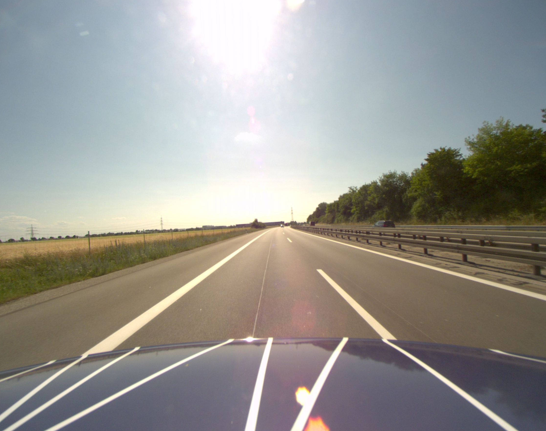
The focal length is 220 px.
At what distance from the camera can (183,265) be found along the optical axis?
31.6ft

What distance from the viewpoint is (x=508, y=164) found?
24080 mm

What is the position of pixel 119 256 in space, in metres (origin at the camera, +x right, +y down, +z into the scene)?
(-7.94, 2.12, 11.28)

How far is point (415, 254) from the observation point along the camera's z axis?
1046 cm

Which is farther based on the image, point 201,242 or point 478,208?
point 478,208

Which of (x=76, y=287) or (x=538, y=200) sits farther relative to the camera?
(x=538, y=200)

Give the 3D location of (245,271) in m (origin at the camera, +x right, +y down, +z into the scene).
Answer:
(-0.99, 2.02, 7.81)

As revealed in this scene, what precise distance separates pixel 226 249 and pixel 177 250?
326 centimetres

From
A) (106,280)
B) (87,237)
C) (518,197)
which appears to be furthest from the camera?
(518,197)

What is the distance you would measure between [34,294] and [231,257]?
7.24 m

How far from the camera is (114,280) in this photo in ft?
23.9

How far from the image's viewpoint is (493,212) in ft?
83.0

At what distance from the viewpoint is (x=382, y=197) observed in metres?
49.5

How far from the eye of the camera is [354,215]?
72950 millimetres

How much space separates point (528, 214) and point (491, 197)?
5.60 meters

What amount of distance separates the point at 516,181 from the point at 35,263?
132 ft

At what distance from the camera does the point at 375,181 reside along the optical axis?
5793 cm

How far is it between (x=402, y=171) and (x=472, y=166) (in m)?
22.3

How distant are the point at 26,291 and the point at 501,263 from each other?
13374mm

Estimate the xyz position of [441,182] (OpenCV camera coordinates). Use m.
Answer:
(24.67, -4.71, 33.17)

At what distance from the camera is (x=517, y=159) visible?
79.7 feet

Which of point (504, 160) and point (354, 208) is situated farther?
point (354, 208)

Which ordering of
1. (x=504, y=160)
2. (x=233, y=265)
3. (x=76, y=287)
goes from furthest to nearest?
(x=504, y=160), (x=233, y=265), (x=76, y=287)
